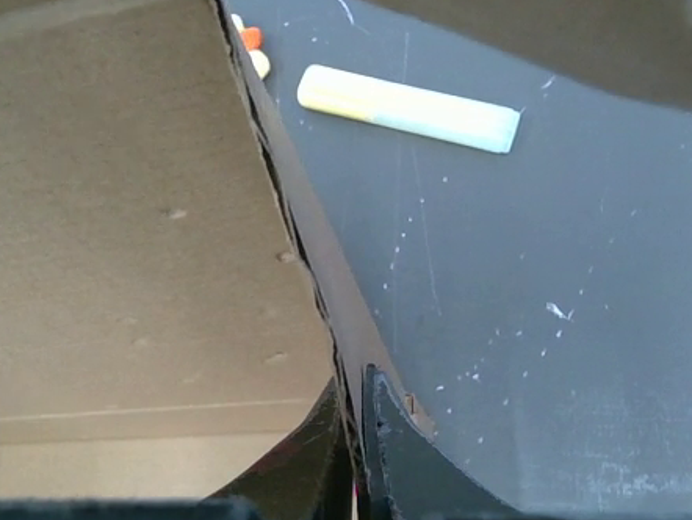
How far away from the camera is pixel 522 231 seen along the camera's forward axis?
0.978 feet

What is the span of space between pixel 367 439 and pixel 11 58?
75mm

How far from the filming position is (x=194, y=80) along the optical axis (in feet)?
0.288

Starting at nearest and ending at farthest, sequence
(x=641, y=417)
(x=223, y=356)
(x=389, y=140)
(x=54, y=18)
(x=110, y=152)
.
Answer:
(x=54, y=18), (x=110, y=152), (x=223, y=356), (x=641, y=417), (x=389, y=140)

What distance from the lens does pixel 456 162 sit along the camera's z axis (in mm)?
317

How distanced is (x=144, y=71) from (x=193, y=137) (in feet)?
0.046

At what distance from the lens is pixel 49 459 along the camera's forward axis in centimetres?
30.9

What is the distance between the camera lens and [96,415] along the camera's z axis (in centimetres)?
26.2

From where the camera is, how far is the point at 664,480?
25.0cm

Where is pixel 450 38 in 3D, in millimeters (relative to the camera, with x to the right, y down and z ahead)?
(57, -120, 340)

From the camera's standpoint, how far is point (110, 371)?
20.6 centimetres

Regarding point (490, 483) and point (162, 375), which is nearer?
point (162, 375)

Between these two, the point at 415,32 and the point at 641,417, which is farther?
the point at 415,32

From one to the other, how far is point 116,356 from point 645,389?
0.219 meters

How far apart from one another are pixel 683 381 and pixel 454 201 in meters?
0.135

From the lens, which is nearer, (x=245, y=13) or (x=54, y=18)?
(x=54, y=18)

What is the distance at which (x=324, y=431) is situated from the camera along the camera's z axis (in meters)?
0.103

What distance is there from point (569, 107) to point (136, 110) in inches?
10.61

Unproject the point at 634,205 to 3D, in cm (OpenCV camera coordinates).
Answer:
(13.9, -2.6, 29.0)

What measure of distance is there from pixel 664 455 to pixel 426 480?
0.722ft

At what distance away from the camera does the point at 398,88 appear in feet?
1.055

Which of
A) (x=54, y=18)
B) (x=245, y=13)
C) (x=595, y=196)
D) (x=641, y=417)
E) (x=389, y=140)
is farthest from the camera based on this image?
(x=245, y=13)

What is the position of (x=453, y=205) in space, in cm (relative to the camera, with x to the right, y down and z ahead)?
(5.4, -2.7, 31.0)
